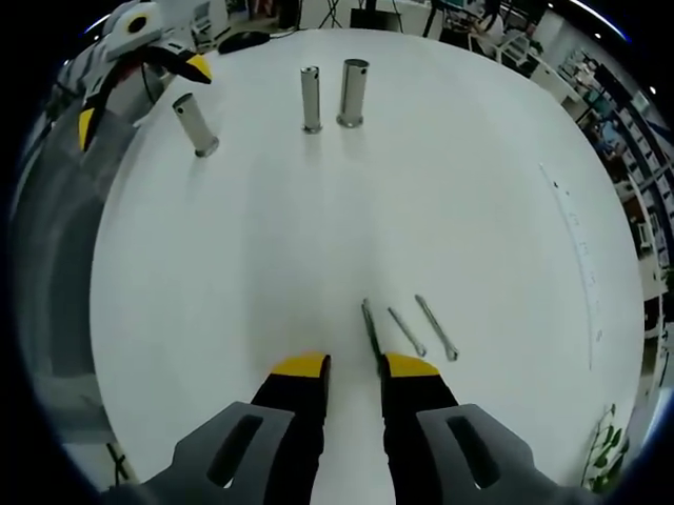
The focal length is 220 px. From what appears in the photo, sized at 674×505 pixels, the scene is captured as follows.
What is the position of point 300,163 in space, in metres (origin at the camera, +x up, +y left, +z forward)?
(0.075, 0.037, 0.165)

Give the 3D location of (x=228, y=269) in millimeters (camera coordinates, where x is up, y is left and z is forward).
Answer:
(-8, 81, 137)

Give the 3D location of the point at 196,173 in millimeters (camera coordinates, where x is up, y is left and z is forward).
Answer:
(77, 136, 159)

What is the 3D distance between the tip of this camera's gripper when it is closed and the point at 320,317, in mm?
34

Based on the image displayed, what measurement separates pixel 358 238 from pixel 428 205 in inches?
2.44

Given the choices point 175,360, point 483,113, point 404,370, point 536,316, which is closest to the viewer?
point 404,370

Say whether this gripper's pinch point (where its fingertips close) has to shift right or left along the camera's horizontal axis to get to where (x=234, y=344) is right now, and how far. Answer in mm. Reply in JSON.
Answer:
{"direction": "left", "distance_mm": 76}

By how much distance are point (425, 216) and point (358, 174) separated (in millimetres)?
61

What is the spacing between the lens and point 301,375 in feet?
0.29

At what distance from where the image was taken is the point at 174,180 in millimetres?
156

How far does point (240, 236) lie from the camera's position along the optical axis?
0.14m

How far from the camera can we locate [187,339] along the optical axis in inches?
4.72

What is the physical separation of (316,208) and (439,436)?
147 millimetres

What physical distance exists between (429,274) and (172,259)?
0.628ft

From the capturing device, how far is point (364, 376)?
0.406 ft

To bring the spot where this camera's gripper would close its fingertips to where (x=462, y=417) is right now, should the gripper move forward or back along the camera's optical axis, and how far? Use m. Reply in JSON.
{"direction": "back", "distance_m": 0.072}

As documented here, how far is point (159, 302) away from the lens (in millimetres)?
124

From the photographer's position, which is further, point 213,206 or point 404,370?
point 213,206

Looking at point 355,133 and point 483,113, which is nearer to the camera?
point 355,133

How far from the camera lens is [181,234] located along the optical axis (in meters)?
0.14

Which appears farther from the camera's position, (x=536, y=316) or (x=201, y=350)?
(x=536, y=316)

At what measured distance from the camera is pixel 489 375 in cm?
12.6

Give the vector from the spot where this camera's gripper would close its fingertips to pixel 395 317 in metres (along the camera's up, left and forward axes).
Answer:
(0.025, -0.026, 0.010)

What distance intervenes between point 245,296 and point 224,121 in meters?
0.19

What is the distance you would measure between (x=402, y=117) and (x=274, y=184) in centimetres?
14.7

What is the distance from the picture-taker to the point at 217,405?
0.11 meters

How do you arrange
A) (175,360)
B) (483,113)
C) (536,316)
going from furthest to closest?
(483,113)
(536,316)
(175,360)
